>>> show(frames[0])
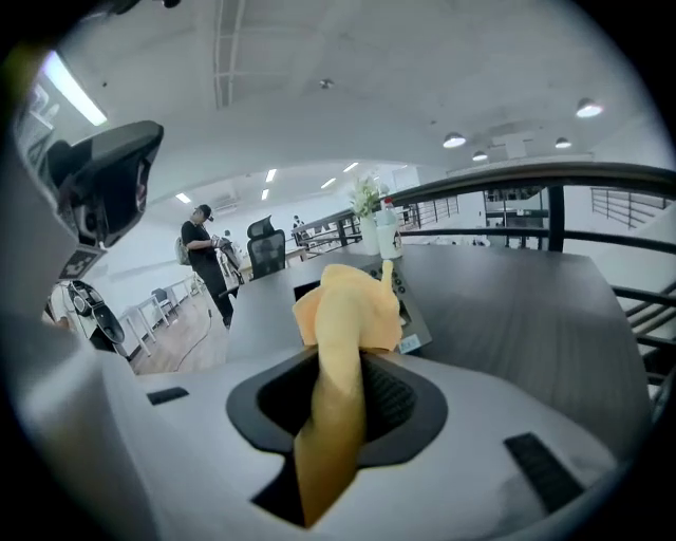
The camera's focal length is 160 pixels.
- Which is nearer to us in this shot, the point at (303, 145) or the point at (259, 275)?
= point at (259, 275)
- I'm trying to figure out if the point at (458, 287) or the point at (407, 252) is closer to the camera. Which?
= point at (458, 287)
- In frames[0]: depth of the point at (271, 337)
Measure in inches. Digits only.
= 12.1
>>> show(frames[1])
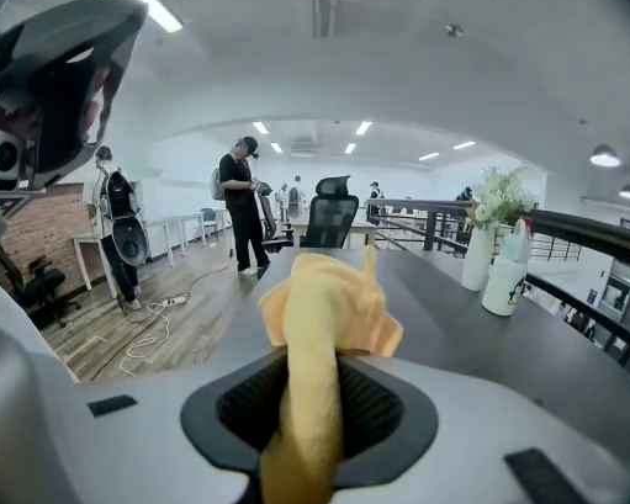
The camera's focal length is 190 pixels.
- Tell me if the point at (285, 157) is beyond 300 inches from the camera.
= No
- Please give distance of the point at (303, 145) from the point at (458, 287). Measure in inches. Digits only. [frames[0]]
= 126.1
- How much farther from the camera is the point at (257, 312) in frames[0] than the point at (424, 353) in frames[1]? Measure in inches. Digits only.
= 7.1
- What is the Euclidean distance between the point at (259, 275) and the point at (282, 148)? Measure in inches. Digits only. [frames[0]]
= 90.0
